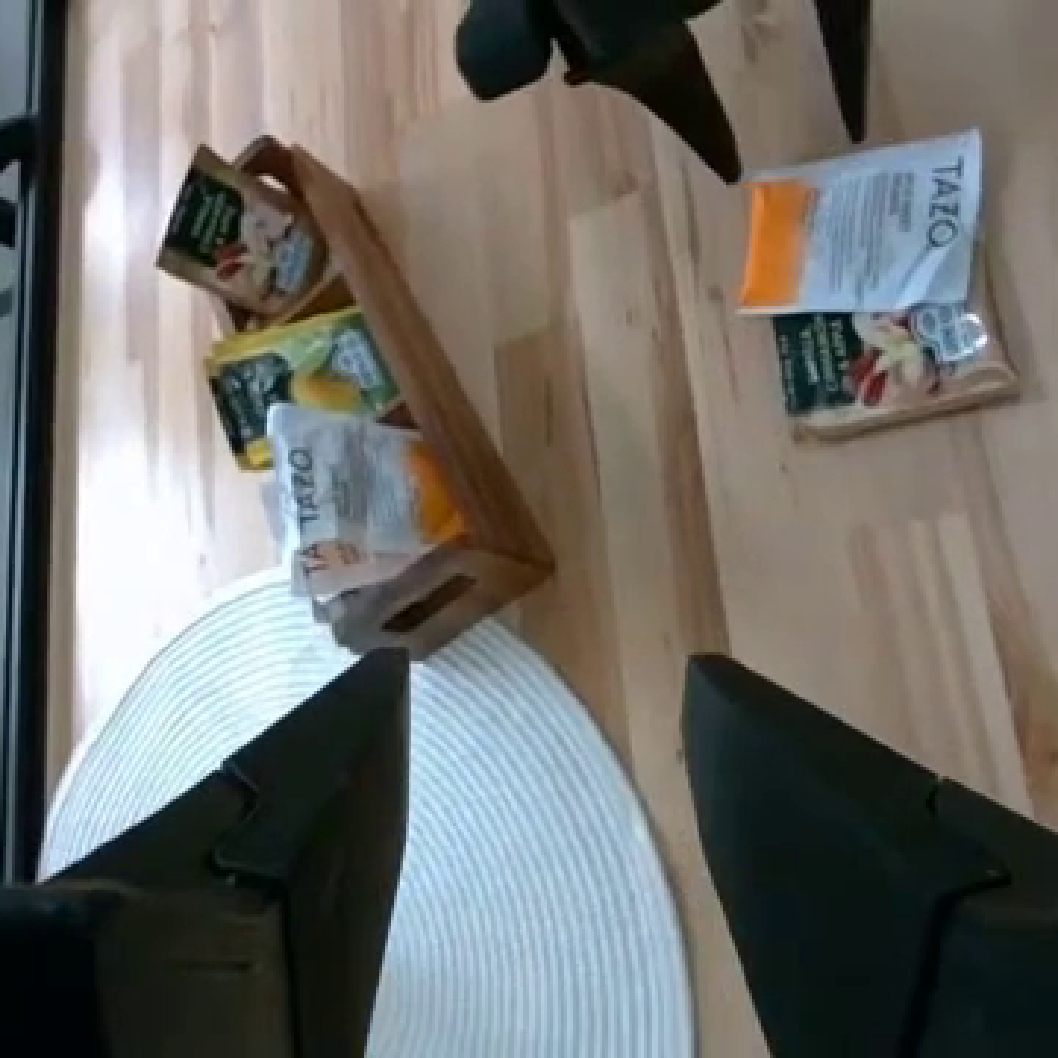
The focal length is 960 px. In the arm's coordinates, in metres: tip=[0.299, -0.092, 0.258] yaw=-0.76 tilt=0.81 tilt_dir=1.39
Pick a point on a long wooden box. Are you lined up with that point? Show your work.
Long wooden box: at (409, 442)
Spot straight below the gripper: (891, 787)
Error right in the picture ≈ -0.161 m
Error up in the picture ≈ 0.140 m
Picture right, in the arm's axes = (cos(yaw), sin(yaw)) = (cos(-0.76), sin(-0.76)) = (0.725, -0.689)
Picture up, in the arm's axes = (-sin(yaw), cos(yaw)) = (0.689, 0.725)
Move = error right × picture right + error up × picture up = -0.161 × (0.725, -0.689) + 0.140 × (0.689, 0.725) = (-0.020, 0.212) m
Goal = tip + move = (0.299, -0.092) + (-0.020, 0.212) = (0.279, 0.120) m
Distance to move = √((-0.020)² + 0.212²) = 0.213 m
Lined up (within 0.02 m)? 0.213 ≥ 0.02, so no
